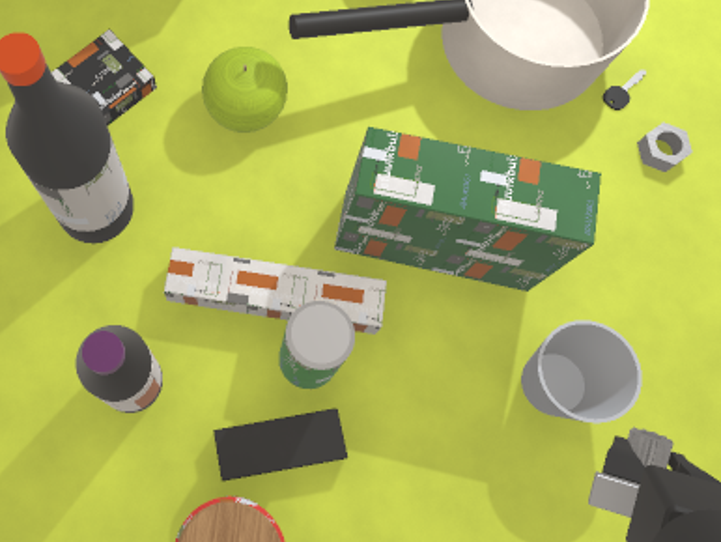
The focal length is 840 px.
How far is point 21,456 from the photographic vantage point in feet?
2.35

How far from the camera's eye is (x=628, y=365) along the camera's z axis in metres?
0.74

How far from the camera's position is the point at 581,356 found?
0.79m

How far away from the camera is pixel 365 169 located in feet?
2.17

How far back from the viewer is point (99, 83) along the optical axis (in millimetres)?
787

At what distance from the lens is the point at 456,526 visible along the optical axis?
757mm

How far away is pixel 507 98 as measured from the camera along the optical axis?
848 millimetres

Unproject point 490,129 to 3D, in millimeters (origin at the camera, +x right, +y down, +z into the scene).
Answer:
(126, -141, 857)

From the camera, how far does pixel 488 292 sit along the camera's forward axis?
0.81m

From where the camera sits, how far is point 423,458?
76.7 centimetres
